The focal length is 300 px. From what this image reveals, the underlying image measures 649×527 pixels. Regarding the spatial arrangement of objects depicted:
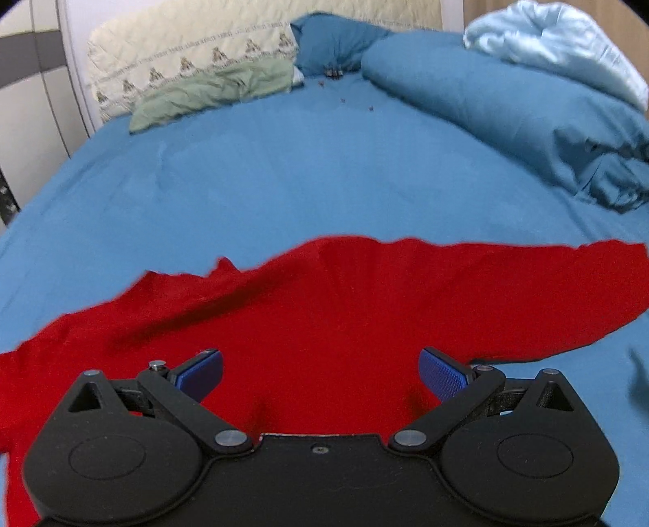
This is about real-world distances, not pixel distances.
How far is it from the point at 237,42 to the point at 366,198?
4.115 ft

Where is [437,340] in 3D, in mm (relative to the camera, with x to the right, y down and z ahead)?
(88, 59, 218)

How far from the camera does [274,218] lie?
37.2cm

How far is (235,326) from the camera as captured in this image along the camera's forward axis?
0.805ft

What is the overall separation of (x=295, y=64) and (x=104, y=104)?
979 millimetres

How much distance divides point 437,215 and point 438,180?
0.088 meters

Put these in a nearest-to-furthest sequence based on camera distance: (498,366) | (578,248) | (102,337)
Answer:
(498,366) < (102,337) < (578,248)

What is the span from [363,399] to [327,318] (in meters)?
0.075

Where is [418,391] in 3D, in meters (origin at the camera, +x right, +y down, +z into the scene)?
(0.066, 0.088, 0.190)

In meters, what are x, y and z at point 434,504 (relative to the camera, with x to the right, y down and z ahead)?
(0.020, 0.042, 0.039)

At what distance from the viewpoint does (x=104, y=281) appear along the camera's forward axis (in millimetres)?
315

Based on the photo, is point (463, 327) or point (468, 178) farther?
point (468, 178)

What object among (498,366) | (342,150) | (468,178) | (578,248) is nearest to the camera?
(498,366)

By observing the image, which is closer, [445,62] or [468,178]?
[468,178]

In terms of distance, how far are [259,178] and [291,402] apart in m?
0.357

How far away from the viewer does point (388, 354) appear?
0.705 ft

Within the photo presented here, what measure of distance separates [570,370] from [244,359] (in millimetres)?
278

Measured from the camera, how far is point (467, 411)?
68 millimetres

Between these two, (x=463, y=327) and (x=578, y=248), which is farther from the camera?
(x=578, y=248)

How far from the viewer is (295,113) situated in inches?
28.40

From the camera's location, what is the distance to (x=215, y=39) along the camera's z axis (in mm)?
1053

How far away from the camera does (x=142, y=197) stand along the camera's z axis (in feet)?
1.534

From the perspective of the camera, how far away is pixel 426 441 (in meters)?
0.057
